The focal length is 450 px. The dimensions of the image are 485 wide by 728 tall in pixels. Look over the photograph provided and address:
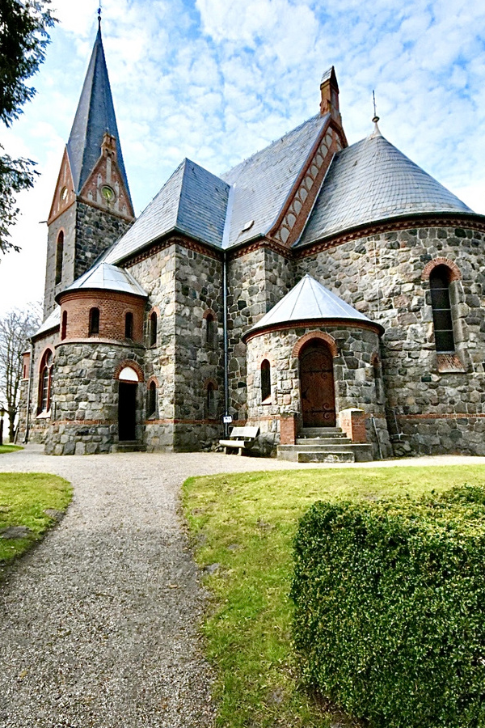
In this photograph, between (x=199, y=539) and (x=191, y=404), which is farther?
(x=191, y=404)

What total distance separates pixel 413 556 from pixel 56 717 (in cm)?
233

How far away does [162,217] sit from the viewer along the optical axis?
18.3 meters

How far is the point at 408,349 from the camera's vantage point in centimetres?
1489

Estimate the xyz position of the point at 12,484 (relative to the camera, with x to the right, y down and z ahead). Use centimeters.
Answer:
(-413, 215, 794)

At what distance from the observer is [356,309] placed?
16.0 meters

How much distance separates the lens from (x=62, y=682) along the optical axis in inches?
120

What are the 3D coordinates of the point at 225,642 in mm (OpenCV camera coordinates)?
(-129, 2071, 3409)

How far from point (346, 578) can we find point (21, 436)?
2561 centimetres

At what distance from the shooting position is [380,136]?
19319 millimetres

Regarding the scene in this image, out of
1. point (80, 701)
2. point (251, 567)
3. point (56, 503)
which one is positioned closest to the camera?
point (80, 701)

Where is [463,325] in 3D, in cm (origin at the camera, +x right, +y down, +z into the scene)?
(709, -126, 1470)

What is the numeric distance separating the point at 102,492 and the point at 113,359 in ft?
29.8

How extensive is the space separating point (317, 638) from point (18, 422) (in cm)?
2619

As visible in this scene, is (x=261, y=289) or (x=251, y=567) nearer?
(x=251, y=567)

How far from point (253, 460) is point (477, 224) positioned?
11.0 meters

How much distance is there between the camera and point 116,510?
6.70 m

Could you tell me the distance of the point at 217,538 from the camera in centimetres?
529

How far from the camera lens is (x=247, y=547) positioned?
494cm

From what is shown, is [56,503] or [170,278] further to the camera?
[170,278]

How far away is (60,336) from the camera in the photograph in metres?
17.4

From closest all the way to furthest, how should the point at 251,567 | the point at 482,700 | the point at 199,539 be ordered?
1. the point at 482,700
2. the point at 251,567
3. the point at 199,539

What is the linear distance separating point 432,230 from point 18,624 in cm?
1560
